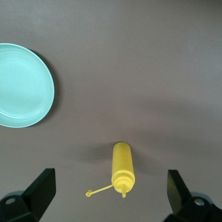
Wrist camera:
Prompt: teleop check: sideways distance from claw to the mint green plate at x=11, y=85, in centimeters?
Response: left 26

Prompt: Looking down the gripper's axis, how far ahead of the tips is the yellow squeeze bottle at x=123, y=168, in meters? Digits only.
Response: 0.21

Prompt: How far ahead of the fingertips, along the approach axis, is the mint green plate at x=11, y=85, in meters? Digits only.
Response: 0.31

